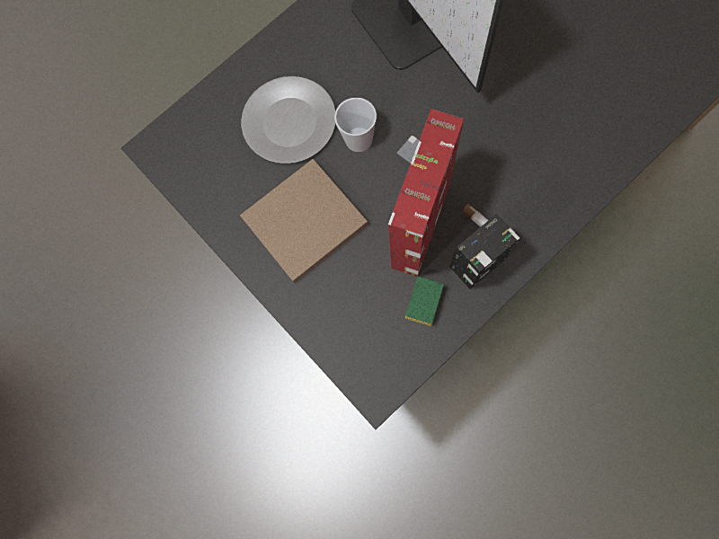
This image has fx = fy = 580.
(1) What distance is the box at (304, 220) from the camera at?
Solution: 1.23 m
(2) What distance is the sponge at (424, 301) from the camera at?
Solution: 1.16 m
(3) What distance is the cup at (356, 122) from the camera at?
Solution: 1.28 m
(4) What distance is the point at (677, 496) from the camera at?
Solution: 1.66 m
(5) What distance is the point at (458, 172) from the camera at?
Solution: 1.26 m
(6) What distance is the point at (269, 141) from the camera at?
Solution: 1.30 m
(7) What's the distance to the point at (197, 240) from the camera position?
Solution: 1.94 m
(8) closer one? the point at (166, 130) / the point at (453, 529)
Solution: The point at (166, 130)
